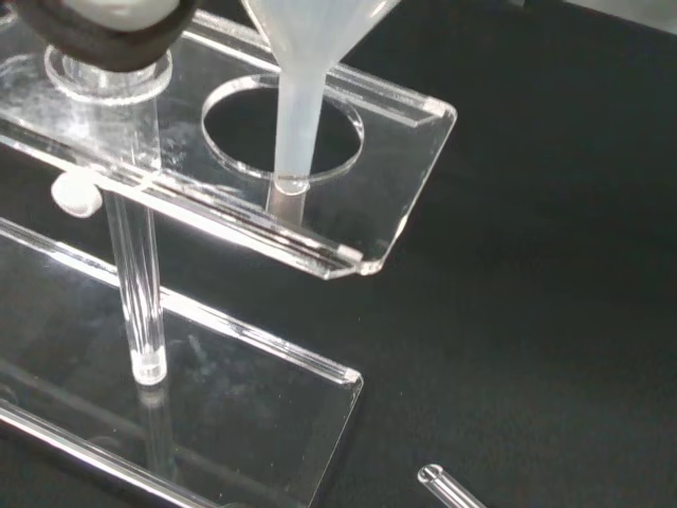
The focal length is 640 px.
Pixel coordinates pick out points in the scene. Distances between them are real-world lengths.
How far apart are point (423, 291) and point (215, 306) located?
125mm

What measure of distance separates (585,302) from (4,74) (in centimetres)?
34.6

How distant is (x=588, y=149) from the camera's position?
1.687 feet

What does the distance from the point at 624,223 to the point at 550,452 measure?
20.0 centimetres

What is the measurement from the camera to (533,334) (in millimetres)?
385

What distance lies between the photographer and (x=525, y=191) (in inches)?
18.51

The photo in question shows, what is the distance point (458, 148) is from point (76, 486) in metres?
0.341

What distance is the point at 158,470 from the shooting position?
0.979 feet

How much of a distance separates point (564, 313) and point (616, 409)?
0.064 meters

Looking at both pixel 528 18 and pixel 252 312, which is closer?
pixel 252 312

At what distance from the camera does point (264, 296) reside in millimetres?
372

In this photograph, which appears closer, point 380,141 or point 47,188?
point 380,141

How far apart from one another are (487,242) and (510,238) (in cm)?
1.8

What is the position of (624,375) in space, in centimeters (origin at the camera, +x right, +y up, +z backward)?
(16.4, -7.0, -37.7)

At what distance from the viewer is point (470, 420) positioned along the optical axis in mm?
341

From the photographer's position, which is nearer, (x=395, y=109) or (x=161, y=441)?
(x=395, y=109)

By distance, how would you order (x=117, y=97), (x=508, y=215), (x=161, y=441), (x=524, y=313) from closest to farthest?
(x=117, y=97) < (x=161, y=441) < (x=524, y=313) < (x=508, y=215)

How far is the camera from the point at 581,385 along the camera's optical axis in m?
0.368

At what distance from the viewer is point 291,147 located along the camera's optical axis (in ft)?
0.547

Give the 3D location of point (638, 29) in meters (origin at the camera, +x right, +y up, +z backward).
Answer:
(0.301, 0.230, -0.663)

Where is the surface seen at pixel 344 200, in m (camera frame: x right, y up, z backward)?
(0.001, 0.014, -0.167)

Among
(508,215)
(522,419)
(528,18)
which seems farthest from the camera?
(528,18)

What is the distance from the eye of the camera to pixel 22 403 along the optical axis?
30.8 centimetres
